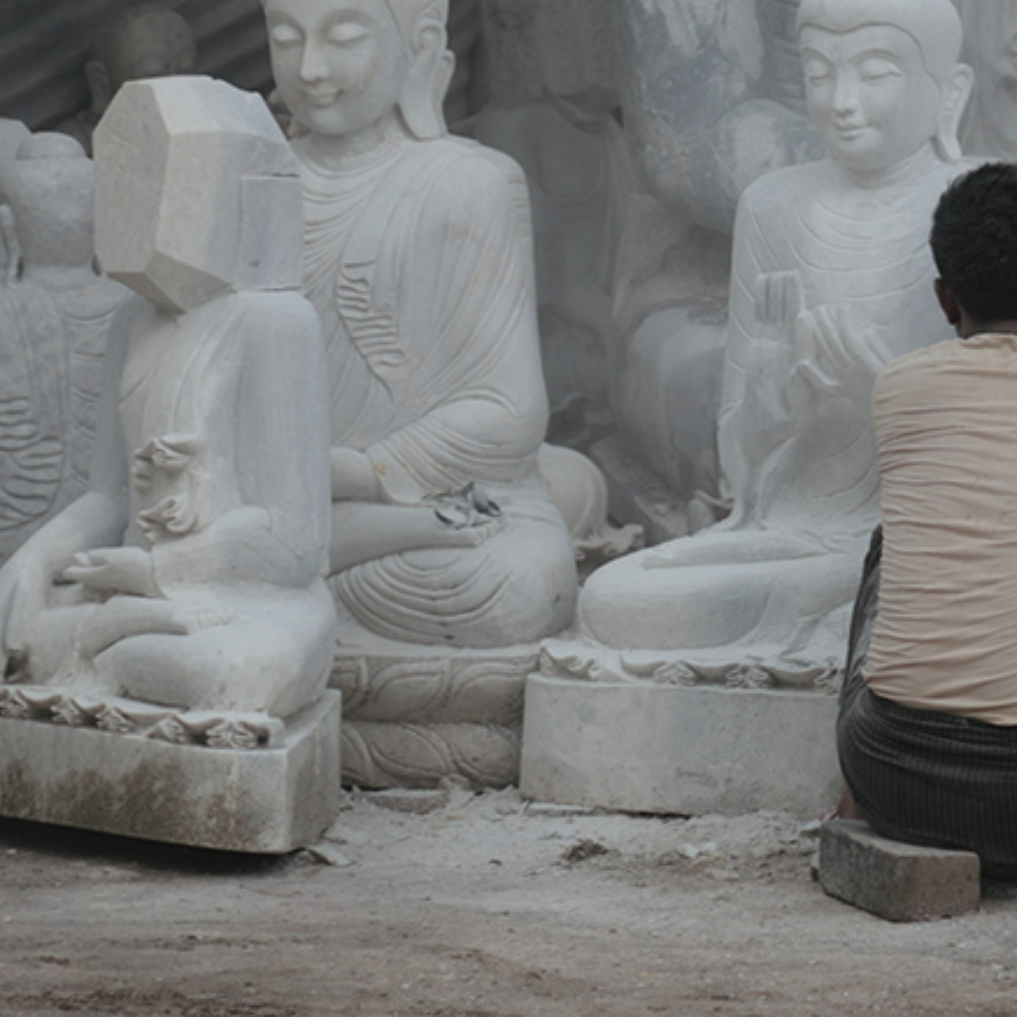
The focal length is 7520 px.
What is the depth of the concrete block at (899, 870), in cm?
1132.8
